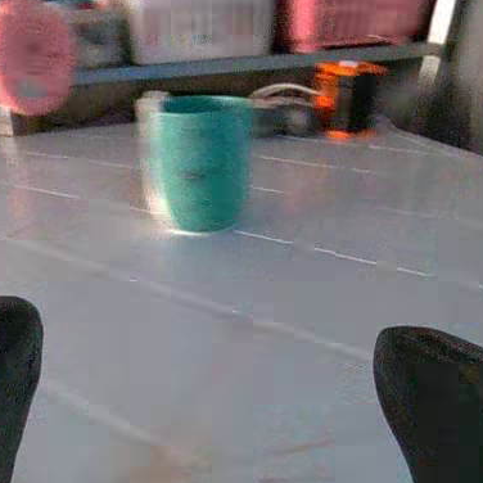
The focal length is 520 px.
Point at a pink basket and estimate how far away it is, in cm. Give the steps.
Location: (320, 19)
Edges: (285, 23), (423, 23)
Span in the image = 423 - 285 = 138 px
Physical span ≈ 24.3 cm
Depth = focal length × physical span / span in the image = 520 × 24.3 / 138 = 91.6 cm
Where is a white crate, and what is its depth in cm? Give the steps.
Location: (175, 26)
Edges: (130, 28), (272, 28)
Span in the image = 272 - 130 = 142 px
Physical span ≈ 22.8 cm
Depth = focal length × physical span / span in the image = 520 × 22.8 / 142 = 83.5 cm
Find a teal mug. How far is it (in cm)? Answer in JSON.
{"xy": [194, 135], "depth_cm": 36.5}
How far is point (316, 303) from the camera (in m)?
0.31
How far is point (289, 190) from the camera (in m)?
0.50
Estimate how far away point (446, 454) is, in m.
0.08
